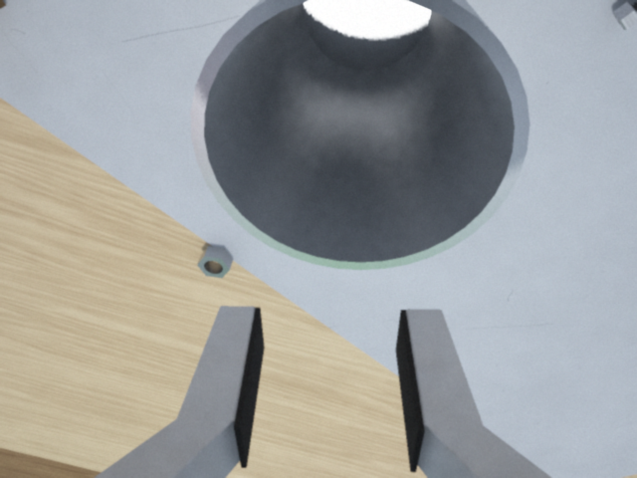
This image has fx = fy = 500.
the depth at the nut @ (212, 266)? 11.2 inches
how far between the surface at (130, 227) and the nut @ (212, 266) 2.0 inches
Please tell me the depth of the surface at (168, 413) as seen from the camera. 16.8 inches
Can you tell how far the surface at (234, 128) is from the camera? 5.1 inches
